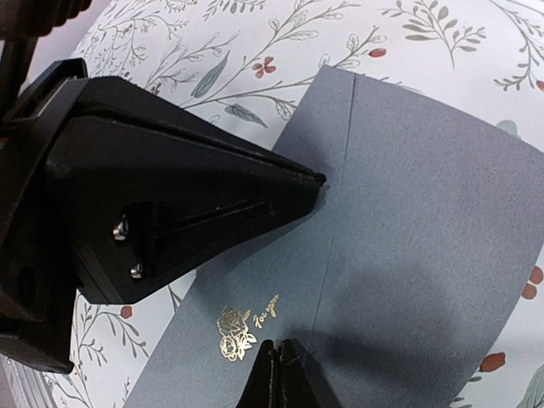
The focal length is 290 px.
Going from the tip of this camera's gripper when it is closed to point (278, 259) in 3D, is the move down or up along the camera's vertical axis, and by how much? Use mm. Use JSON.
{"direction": "up", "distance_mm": 31}

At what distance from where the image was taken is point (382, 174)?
3.93 inches

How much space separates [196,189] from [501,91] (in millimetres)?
117

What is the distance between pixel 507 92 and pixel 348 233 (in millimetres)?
87

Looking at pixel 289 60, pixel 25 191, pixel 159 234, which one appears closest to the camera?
pixel 25 191

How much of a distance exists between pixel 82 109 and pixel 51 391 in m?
0.258

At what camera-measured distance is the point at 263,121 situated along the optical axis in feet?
0.423

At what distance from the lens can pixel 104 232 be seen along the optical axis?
6.3 centimetres

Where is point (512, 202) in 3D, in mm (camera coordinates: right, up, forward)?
(82, 0, 76)

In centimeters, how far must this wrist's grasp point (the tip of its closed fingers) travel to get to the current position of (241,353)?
1.8

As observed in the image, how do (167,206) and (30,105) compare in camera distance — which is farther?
(167,206)

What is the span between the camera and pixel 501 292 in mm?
71

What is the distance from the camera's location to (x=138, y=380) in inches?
4.86

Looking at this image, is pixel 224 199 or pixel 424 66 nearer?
pixel 224 199

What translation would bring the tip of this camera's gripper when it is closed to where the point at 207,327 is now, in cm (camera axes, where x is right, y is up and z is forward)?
(-2.9, -0.1, 2.0)

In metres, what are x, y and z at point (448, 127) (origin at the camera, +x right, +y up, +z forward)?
(0.065, 0.028, 0.092)

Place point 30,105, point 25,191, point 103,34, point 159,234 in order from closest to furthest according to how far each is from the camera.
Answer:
1. point 25,191
2. point 30,105
3. point 159,234
4. point 103,34

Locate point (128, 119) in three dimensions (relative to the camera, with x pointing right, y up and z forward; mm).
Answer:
(-38, 22, 68)

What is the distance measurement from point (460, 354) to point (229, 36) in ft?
0.647

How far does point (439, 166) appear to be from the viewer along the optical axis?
0.298 feet

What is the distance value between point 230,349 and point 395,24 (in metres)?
0.163

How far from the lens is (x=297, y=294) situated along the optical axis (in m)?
0.102

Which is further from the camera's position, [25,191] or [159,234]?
[159,234]

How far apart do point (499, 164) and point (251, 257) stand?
0.332 ft

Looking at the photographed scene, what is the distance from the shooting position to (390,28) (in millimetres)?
113

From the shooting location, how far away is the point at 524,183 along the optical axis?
0.246ft

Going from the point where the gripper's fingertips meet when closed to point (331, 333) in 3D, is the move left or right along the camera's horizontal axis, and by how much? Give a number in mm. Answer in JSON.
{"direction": "right", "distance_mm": 19}
